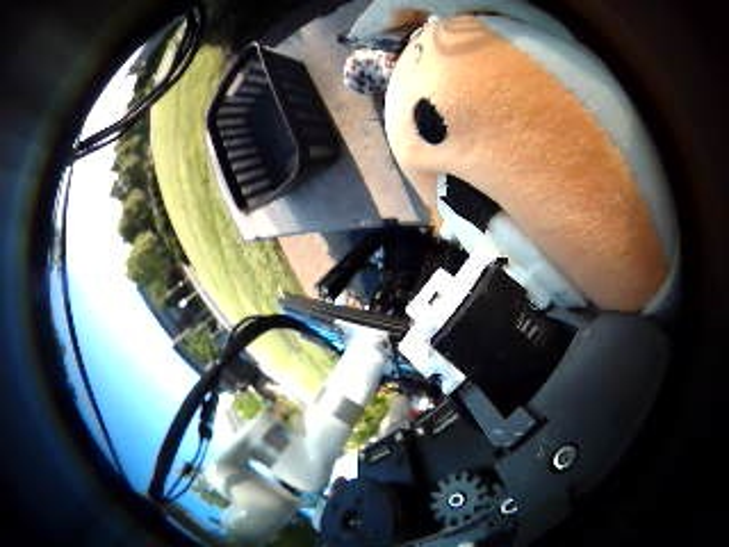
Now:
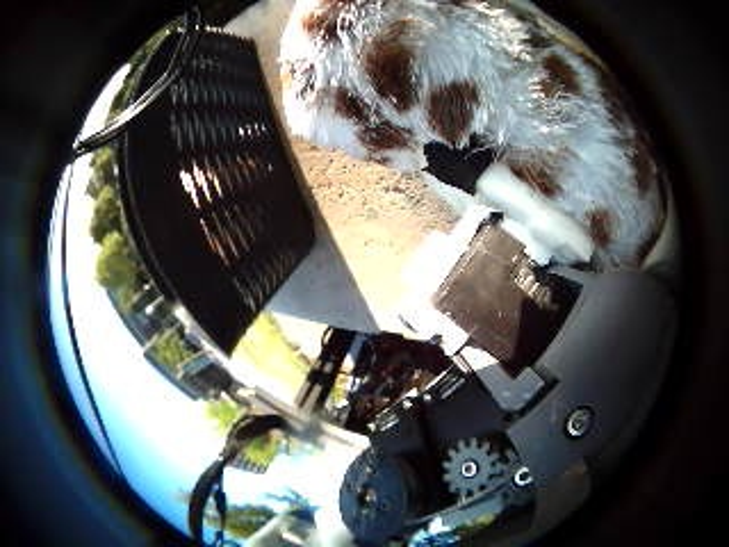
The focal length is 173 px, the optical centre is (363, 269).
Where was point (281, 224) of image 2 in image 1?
[325, 137]
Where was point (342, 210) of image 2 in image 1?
[353, 135]
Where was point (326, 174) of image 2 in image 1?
[345, 120]
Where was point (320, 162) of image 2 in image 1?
[342, 116]
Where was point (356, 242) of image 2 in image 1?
[360, 150]
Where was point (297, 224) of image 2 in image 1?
[331, 140]
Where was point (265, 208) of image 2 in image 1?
[319, 129]
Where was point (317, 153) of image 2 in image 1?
[341, 113]
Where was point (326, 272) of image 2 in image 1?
[346, 174]
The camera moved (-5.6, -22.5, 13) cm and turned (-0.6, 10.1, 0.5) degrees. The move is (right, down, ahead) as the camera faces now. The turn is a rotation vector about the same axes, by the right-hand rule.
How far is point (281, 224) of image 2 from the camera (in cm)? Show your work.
In image 1: (325, 137)
Lens distortion: too large to triangulate
Depth by eye ≈ 13.4 cm
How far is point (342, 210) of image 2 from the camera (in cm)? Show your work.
In image 1: (353, 135)
Lens distortion: too large to triangulate
Depth by eye ≈ 16.3 cm
